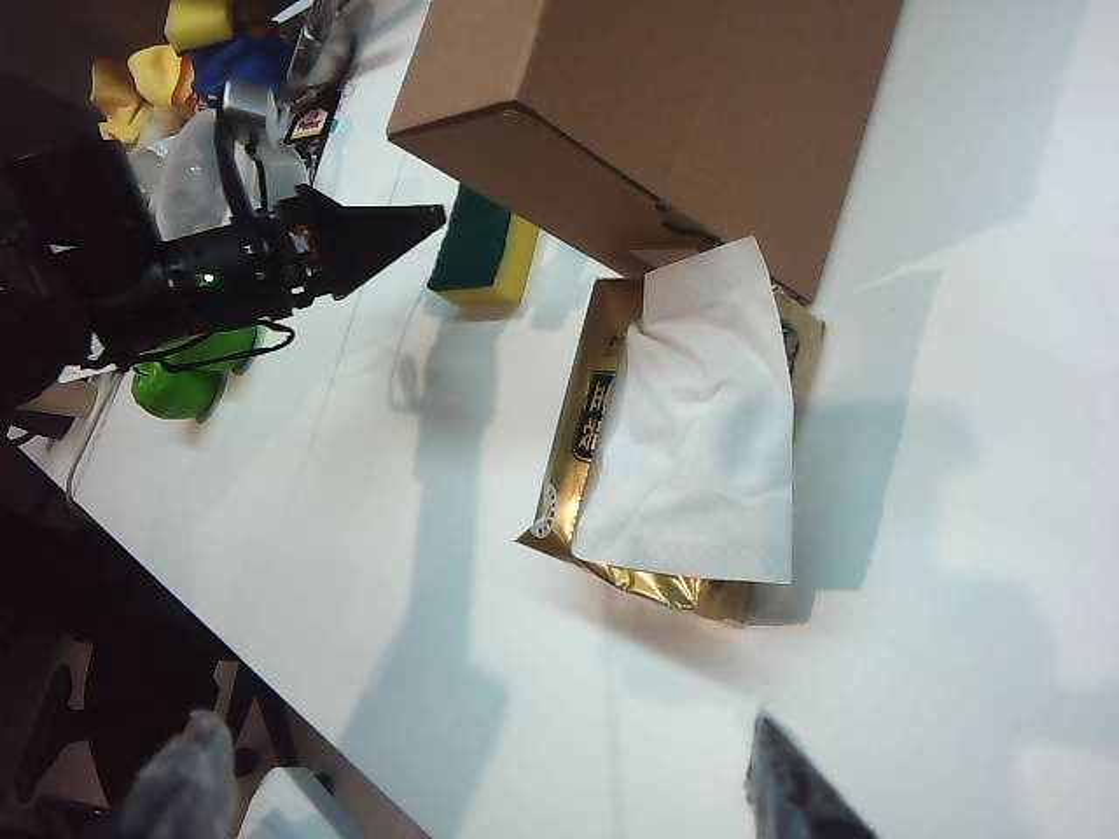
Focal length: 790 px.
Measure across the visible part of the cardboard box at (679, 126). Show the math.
True span ≈ 19.6 cm
Edge pixels: (401, 89), (856, 150)
Span in pixels = sqrt((856 - 401)^2 + (150 - 89)^2) = 459 px
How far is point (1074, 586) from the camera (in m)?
0.254
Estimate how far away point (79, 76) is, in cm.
129.6
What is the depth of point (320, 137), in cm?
84.6
